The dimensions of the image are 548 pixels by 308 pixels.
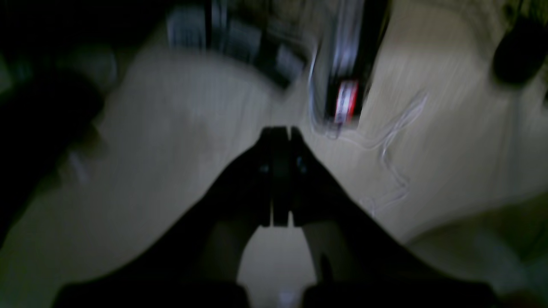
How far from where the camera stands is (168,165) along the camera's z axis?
0.203 m

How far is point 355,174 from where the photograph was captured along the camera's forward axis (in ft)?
0.728

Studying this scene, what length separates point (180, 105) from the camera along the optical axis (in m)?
0.177

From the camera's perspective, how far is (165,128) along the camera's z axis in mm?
186

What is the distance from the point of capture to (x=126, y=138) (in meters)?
0.188

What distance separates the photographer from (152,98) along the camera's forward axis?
173 mm

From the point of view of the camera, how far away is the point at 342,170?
0.219 meters
